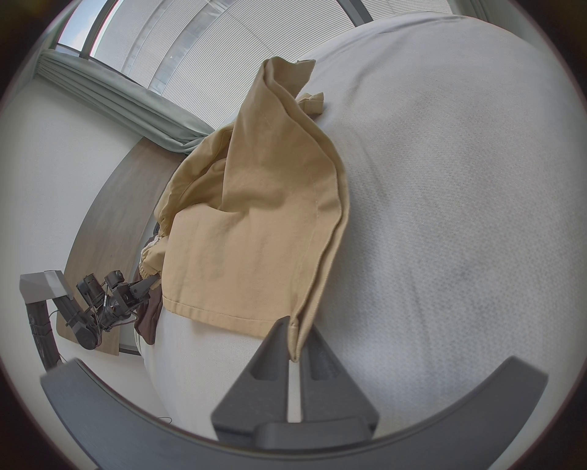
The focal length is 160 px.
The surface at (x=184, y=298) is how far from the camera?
Around 14.4 centimetres
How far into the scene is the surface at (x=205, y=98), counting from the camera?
Around 83.2 centimetres
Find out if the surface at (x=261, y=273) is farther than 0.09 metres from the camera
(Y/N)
Y
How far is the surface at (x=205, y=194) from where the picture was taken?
Around 22.1 centimetres
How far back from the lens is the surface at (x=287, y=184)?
Around 11.3 centimetres
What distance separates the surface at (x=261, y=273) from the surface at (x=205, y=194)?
Around 17.6 centimetres
